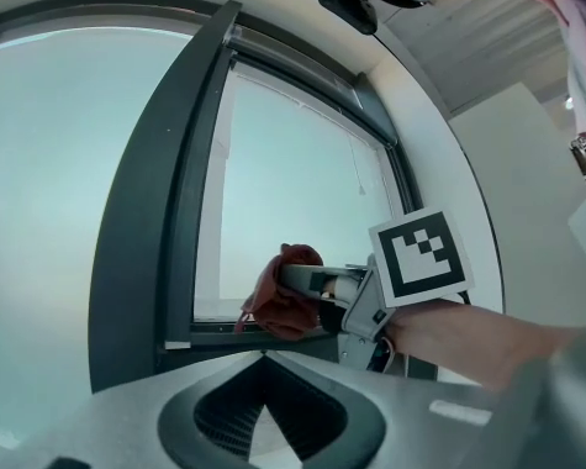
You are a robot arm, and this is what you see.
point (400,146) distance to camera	86.9 cm
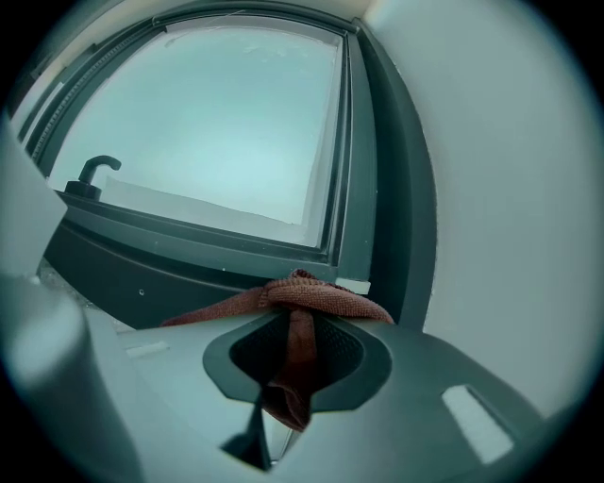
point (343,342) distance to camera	6.5 cm
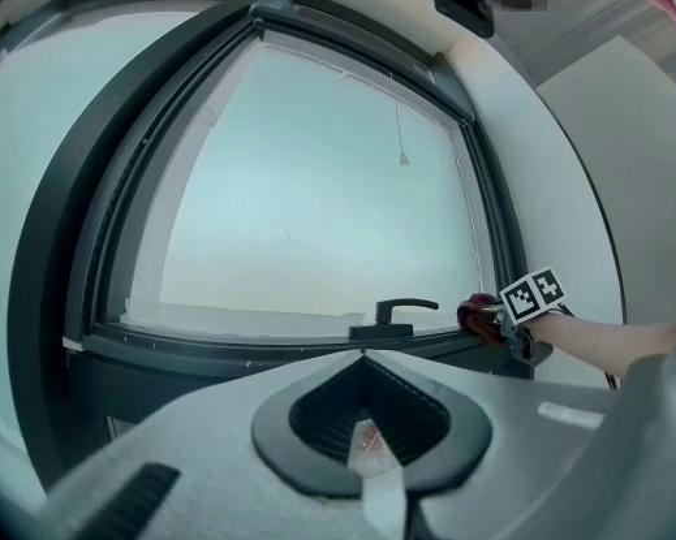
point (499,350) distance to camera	37.4 cm
